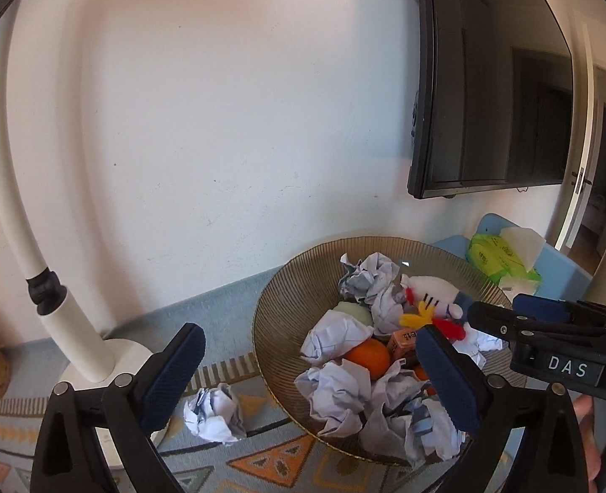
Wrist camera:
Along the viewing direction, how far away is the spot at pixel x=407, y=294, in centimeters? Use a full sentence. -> The camera is separated from the spot at pixel x=407, y=294 by 22.4 cm.
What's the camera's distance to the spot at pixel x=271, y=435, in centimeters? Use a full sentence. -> The spot at pixel x=271, y=435 lies at roughly 18.0 cm from the camera.
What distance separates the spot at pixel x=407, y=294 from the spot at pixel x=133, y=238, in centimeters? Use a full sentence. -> Measured in 3D, the distance from the spot at pixel x=407, y=294 to the spot at pixel x=133, y=238 is 27.6 cm.
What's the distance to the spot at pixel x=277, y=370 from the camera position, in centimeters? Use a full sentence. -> The camera sees the spot at pixel x=277, y=370 at a depth of 18.7 cm.
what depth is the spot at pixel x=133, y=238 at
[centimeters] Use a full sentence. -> The spot at pixel x=133, y=238 sits 22.4 cm from the camera.
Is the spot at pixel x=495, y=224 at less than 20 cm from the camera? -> no
